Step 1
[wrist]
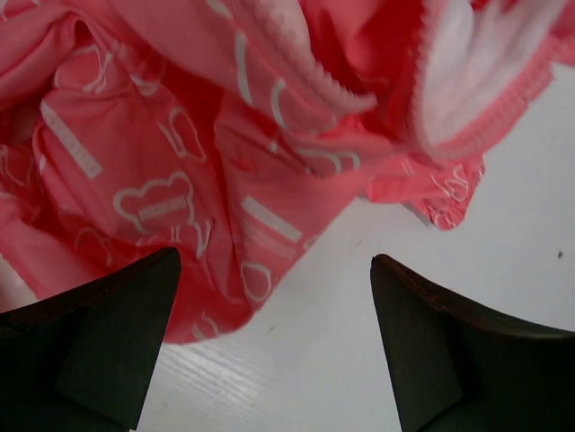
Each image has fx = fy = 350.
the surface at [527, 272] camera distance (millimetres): 433
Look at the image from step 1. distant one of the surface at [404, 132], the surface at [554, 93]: surface at [554, 93]
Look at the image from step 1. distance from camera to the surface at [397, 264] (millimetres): 128
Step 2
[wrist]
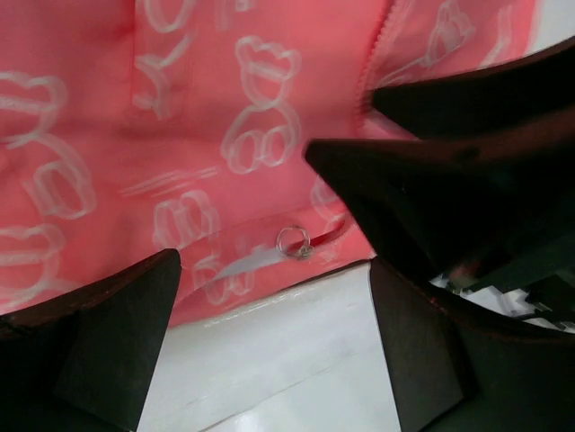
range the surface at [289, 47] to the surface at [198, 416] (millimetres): 303
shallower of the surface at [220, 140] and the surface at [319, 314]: surface at [220, 140]
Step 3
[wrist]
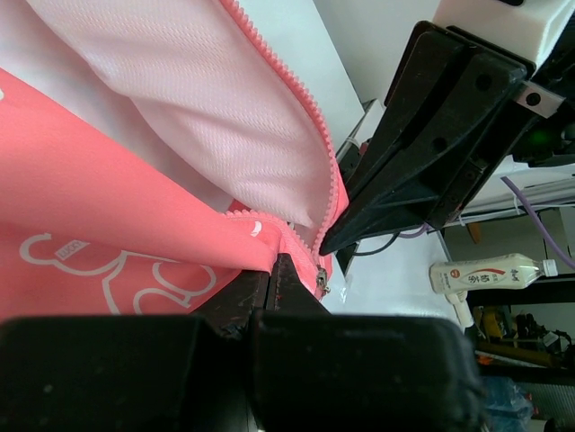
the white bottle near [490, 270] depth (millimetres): 686
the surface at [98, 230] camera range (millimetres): 116
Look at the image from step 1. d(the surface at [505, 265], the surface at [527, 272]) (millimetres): 48
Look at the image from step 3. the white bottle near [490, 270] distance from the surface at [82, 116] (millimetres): 718
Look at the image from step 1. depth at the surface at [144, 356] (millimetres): 117
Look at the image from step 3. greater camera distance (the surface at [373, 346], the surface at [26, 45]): surface at [26, 45]
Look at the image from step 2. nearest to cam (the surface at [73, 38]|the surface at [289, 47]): surface at [73, 38]
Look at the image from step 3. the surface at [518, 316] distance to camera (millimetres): 4572
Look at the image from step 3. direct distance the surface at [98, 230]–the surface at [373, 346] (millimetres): 110
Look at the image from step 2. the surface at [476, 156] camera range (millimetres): 102
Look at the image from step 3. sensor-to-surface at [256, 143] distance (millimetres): 191
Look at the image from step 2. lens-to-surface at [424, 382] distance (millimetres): 90
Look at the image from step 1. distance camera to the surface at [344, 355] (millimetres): 343
